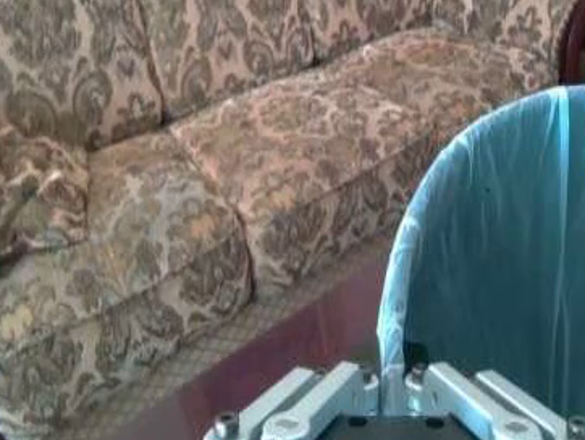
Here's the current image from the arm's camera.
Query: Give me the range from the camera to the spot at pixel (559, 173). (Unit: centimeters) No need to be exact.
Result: Approximately 25 cm.
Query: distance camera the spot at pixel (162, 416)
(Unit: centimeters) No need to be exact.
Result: 76 cm from the camera.
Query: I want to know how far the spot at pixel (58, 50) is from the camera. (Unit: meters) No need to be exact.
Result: It's roughly 1.52 m from the lens.
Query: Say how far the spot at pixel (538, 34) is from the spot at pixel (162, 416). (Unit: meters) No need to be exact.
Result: About 1.48 m apart.
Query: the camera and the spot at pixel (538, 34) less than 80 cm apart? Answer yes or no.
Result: No
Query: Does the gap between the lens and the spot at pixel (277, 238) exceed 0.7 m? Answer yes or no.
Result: Yes
